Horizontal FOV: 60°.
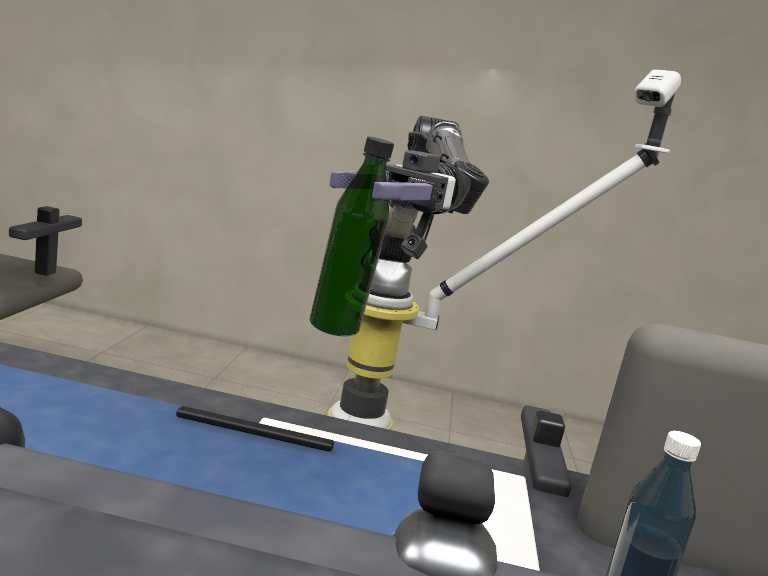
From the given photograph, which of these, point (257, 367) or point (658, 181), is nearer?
point (658, 181)

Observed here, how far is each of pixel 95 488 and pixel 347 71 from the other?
298.9 cm

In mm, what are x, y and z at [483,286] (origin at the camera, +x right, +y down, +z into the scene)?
(487, -7, 3223)

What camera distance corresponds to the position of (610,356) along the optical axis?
10.569 ft

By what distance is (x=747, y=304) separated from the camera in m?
3.081

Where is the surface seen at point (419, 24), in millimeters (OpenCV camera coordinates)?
(161, -1193, 2983)

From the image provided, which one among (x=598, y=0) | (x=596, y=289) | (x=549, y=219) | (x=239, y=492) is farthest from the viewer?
(x=596, y=289)

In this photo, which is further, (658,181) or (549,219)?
(658,181)

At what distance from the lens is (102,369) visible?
1217 millimetres

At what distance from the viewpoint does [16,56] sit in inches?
128.28

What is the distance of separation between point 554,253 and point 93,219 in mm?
2337

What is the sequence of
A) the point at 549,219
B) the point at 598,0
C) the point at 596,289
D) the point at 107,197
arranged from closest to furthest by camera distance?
the point at 549,219 < the point at 598,0 < the point at 596,289 < the point at 107,197

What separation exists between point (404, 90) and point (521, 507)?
2.419m

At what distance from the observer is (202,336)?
136.92 inches

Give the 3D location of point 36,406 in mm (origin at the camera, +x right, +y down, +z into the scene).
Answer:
(-537, 183, 1018)

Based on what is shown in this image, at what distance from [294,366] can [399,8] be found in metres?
1.774

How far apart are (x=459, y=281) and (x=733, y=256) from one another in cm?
210.4

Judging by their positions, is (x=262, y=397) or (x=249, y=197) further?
(x=249, y=197)

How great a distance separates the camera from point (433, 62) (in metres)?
3.013

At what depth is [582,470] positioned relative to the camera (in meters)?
2.798

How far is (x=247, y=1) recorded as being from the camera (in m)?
3.057

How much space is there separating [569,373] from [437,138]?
8.174 feet

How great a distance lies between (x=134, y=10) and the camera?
3.133m
